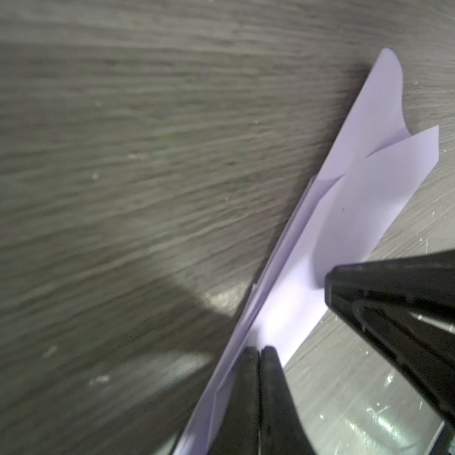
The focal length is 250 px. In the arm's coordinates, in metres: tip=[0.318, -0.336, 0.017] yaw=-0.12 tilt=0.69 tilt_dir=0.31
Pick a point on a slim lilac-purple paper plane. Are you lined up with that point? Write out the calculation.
Slim lilac-purple paper plane: pixel (290, 294)
Going straight down, the gripper lands at: (247, 358)
Error right in the picture ≈ 0.019 m
Error up in the picture ≈ 0.020 m
Picture right, in the arm's axes = (cos(yaw), sin(yaw)) = (cos(-0.12), sin(-0.12)) = (0.993, -0.120)
Picture up, in the arm's axes = (-sin(yaw), cos(yaw)) = (0.120, 0.993)
Move = error right × picture right + error up × picture up = 0.019 × (0.993, -0.120) + 0.020 × (0.120, 0.993) = (0.021, 0.018) m
Target = tip + move = (0.318, -0.336) + (0.021, 0.018) = (0.339, -0.318) m
Length of the move = √(0.021² + 0.018²) = 0.028 m
Lined up (within 0.02 m)? 0.028 ≥ 0.02, so no
